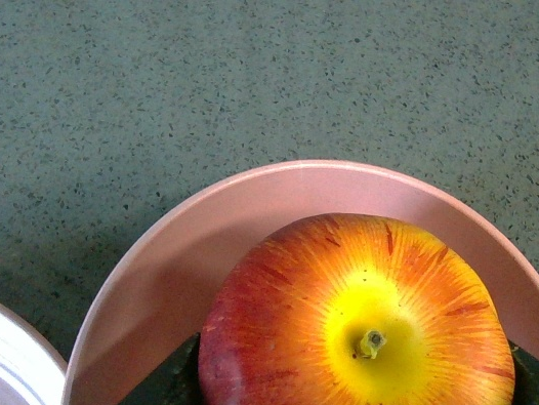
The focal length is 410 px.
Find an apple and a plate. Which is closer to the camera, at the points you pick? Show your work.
Apple: at (357, 363), depth ≈ 7.7 cm
Plate: at (154, 299), depth ≈ 11.5 cm
Comparison: 7.7 < 11.5
Answer: apple
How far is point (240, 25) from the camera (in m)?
0.23
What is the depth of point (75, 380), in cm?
9.5
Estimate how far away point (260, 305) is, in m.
0.08
